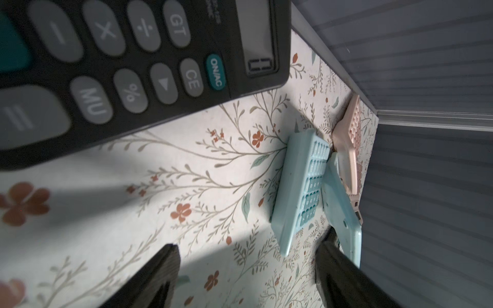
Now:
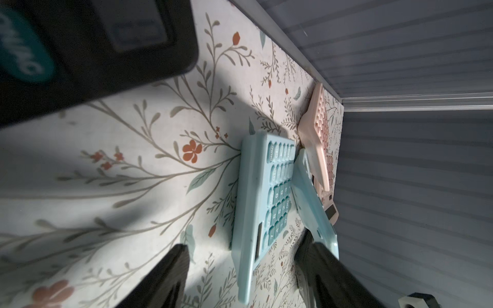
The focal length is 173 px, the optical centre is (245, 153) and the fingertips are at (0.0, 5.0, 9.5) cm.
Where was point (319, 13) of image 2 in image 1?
[363, 36]
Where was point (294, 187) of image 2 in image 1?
[324, 184]
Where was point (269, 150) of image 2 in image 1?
[311, 145]
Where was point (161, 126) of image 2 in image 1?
[243, 119]
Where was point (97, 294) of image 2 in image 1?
[199, 219]
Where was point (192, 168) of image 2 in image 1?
[256, 151]
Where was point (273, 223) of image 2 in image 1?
[305, 209]
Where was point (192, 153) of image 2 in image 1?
[257, 140]
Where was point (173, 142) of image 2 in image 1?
[248, 131]
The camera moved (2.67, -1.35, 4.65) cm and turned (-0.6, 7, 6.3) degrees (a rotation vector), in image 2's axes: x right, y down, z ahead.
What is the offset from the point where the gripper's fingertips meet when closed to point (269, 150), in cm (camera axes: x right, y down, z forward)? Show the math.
Match in image 1: (311, 145)
Lens distortion: small
Corrected for the turn = (311, 145) rotated by (0.6, -7, -6.3) degrees = (287, 138)
Shift in x = 287 − 269 = 18 px
Pixels from centre = 287 − 245 = 42 px
Depth = (focal length × move right − pixels from centre × move ahead) ÷ shift = (173 × 2.67 − 42 × 4.65) ÷ 18 = (461.91 − 195.3) ÷ 18 = 266.61 ÷ 18 = 14.8 cm
Right of the camera = (x − centre x) × depth ÷ focal length = (269 − 245) × 14.8 ÷ 173 = 2.1 cm
Down from the camera = (y − centre y) × depth ÷ focal length = (150 − 153) × 14.8 ÷ 173 = -0.3 cm
From the fingertips = (right, down, depth) − fingertips = (2.1, -0.3, 14.8) − (0.0, 5.0, 9.5) = (2.1, -5.3, 5.3) cm
Between the fingers? no
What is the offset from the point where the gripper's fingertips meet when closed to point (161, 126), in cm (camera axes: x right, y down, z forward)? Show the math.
Match in image 1: (243, 119)
Lens distortion: small
Corrected for the turn = (243, 119) rotated by (0.6, -7, -6.3) degrees = (218, 118)
Shift in x = 218 − 161 = 57 px
Pixels from centre = 218 − 245 = -27 px
Depth = (focal length × move right − pixels from centre × move ahead) ÷ shift = (173 × 2.67 − (-27) × 4.65) ÷ 57 = (461.91 − (-125.55)) ÷ 57 = 587.46 ÷ 57 = 10.3 cm
Right of the camera = (x − centre x) × depth ÷ focal length = (161 − 245) × 10.3 ÷ 173 = -5.0 cm
Down from the camera = (y − centre y) × depth ÷ focal length = (126 − 153) × 10.3 ÷ 173 = -1.6 cm
From the fingertips = (right, down, depth) − fingertips = (-5.0, -1.6, 10.3) − (0.0, 5.0, 9.5) = (-5.0, -6.6, 0.8) cm
Between the fingers? no
